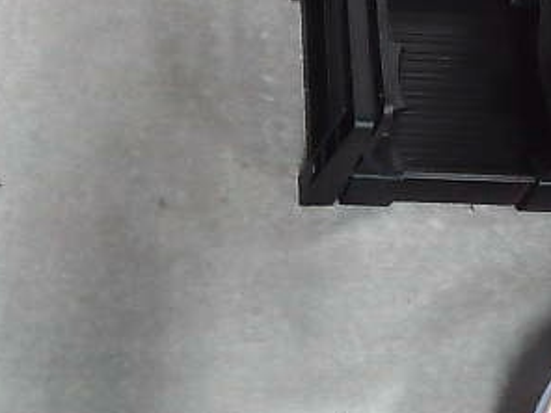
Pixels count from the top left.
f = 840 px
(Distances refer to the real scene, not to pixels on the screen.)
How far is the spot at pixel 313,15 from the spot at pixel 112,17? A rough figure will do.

0.09 m.

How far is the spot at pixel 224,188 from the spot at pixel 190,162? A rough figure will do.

0.02 m.

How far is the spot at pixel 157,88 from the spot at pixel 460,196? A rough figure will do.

0.15 m.

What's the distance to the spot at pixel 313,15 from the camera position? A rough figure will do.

0.40 m.

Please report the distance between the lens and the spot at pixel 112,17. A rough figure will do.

0.41 m.

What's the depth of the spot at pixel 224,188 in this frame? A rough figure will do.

0.39 m.

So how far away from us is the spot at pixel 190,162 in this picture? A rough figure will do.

0.39 m.

